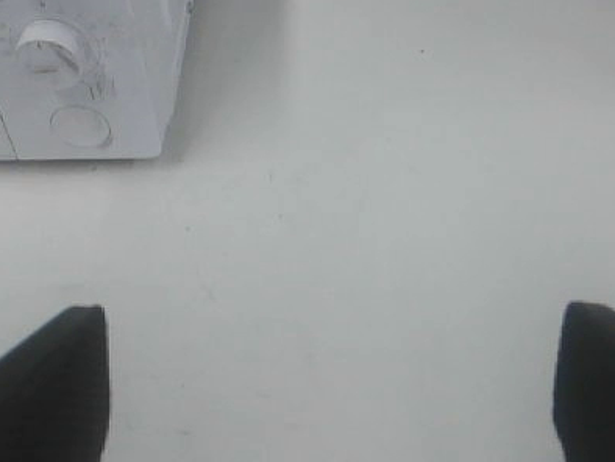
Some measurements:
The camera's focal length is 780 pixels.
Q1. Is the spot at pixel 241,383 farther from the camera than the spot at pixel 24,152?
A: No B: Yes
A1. A

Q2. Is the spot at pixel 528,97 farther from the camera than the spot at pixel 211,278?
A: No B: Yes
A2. B

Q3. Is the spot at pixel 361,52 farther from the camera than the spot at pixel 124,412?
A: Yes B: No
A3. A

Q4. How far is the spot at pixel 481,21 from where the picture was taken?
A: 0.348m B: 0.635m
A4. B

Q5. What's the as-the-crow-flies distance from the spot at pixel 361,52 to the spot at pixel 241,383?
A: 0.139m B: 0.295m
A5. B

